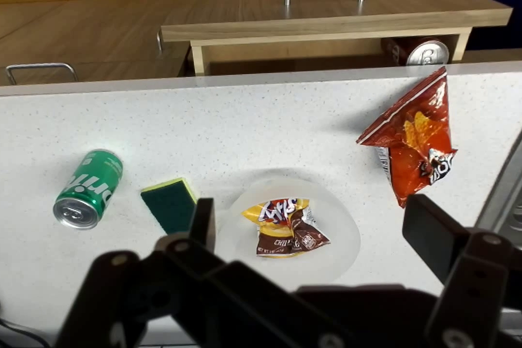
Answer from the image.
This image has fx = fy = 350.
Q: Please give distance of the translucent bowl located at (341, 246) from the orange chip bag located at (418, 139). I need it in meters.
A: Somewhere around 0.193 meters.
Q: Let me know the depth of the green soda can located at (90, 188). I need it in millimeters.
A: 430 millimeters or so.
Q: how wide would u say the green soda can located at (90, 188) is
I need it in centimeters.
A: About 5.4 centimeters, judging by the image.
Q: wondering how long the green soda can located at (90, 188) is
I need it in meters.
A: Estimated 0.111 meters.
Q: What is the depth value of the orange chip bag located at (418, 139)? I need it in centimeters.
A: Around 41.6 centimeters.
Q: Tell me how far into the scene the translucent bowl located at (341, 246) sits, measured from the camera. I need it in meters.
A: It's roughly 0.521 meters from the lens.
